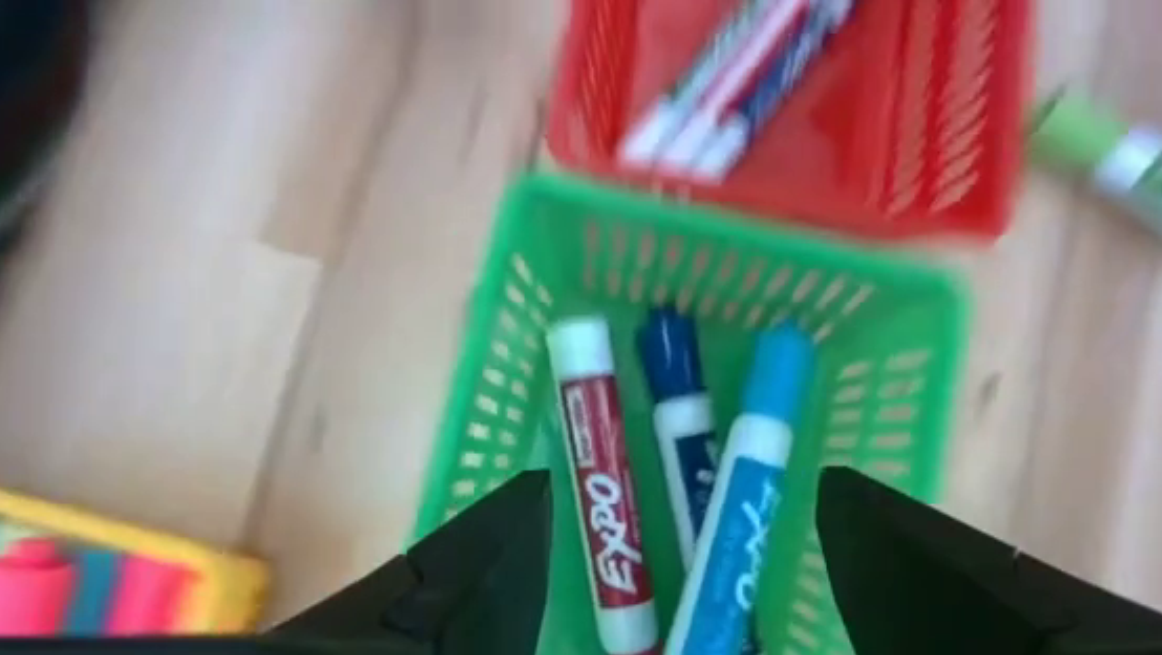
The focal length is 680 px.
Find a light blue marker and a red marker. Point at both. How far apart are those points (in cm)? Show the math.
Light blue marker: at (730, 551), depth ≈ 18.0 cm
Red marker: at (592, 515), depth ≈ 19.1 cm
Offset across the image ≈ 3.8 cm
Depth offset = 19.1 − 18.0 = 1.1 cm
Distance = √(offset across the image² + depth offset²) = √(3.8² + 1.1²) = 4.0 cm
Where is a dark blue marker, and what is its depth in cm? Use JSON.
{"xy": [676, 404], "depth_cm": 19.7}
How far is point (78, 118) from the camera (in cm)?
21.5
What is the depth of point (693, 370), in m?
0.199
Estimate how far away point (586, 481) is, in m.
0.192
